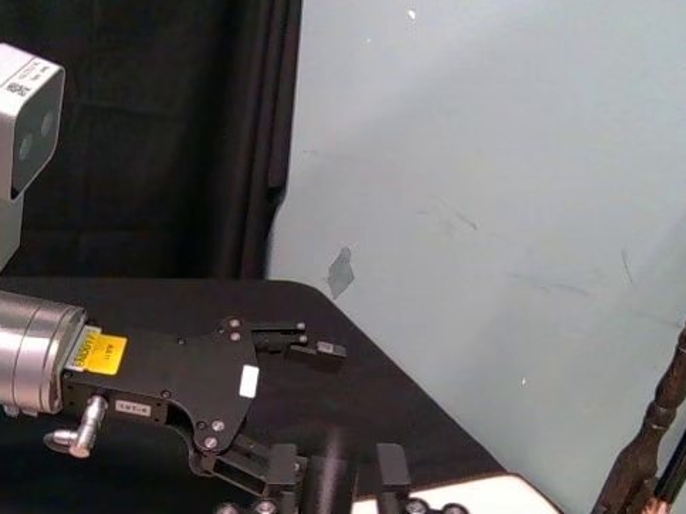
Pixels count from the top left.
(1) What's the camera's distance to the spot at 175,261? Report lengths in metres. Digits only.
Solution: 0.997
(2) What's the distance from my viewpoint to the marker at 328,491? Report lengths in metres. Digits only.
Solution: 0.143
(3) Give the depth of the spot at 132,305 relative to the camera. Report lengths in metres. Digits only.
Solution: 0.658
(4) Camera-to-spot at 565,57 range? Report lengths in metres. Digits only.
Solution: 0.471
(5) If you measured straight from the marker at 328,491 to the spot at 172,46 with a ruler, what would you get? Report lengths in metres. Digits only.
Solution: 0.875
(6) What is the Euclidean distance between the spot at 565,57 and the spot at 372,332? Report lengths in metres. Digits only.
Solution: 0.370
(7) What's the camera's distance to the spot at 172,46? Report lengths in metres. Digits only.
Solution: 0.878
(8) From the camera's point of view, which is nearer: the spot at 663,236 or the spot at 372,332?
Solution: spot at 663,236
